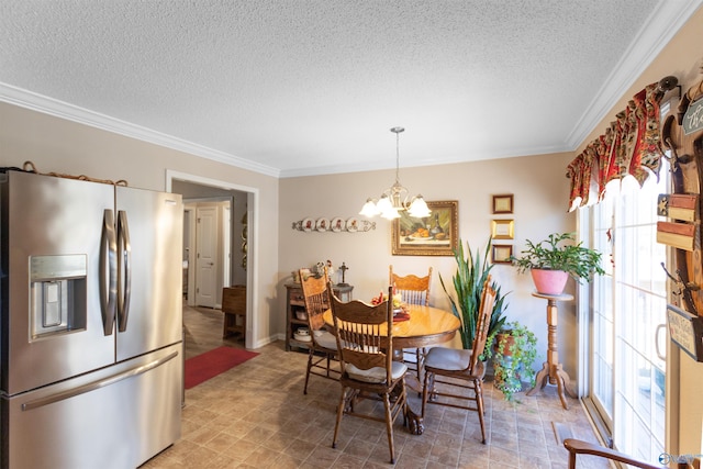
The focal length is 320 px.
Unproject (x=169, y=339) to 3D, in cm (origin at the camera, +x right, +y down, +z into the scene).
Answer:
(-123, 71, 217)

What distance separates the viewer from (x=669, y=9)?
124cm

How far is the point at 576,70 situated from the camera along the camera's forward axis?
177 centimetres

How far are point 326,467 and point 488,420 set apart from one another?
4.39 ft

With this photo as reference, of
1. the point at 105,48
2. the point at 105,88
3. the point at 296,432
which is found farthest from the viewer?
the point at 296,432

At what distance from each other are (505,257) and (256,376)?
9.39ft

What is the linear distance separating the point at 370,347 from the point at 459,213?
2006 mm

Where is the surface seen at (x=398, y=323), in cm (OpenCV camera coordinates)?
(37, 70, 253)

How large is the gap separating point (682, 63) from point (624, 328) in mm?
1631

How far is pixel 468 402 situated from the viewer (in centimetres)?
282

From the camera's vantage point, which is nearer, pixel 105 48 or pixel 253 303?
pixel 105 48

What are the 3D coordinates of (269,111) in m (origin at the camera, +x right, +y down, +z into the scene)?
(-0.60, -0.91, 2.36)

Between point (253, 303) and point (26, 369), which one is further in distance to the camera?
point (253, 303)

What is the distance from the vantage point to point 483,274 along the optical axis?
3201 mm

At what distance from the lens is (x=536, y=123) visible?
8.45 feet

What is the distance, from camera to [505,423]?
8.14 feet

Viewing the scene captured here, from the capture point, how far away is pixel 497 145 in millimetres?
3172

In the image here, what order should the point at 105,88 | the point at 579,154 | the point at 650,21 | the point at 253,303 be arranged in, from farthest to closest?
the point at 253,303
the point at 579,154
the point at 105,88
the point at 650,21

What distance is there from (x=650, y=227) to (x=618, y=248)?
0.48 metres

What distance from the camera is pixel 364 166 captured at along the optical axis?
3998mm

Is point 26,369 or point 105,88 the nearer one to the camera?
point 26,369

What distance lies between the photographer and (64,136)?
7.58ft

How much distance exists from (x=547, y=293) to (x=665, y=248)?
4.35 feet
